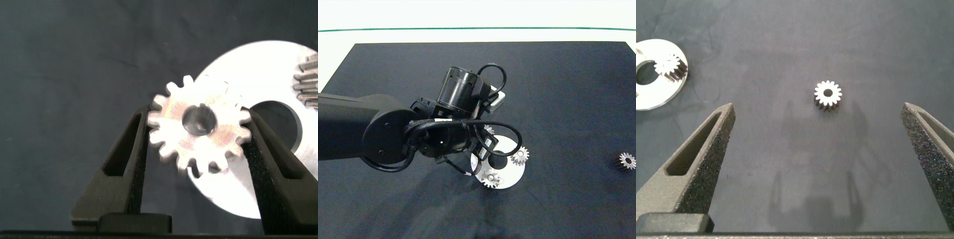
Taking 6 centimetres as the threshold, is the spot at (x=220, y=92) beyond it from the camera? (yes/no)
Yes.
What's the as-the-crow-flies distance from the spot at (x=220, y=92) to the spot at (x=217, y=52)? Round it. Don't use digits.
Seven centimetres.
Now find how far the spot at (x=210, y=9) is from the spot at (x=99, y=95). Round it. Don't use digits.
Eleven centimetres.
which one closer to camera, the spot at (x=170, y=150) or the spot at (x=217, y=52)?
The spot at (x=170, y=150).
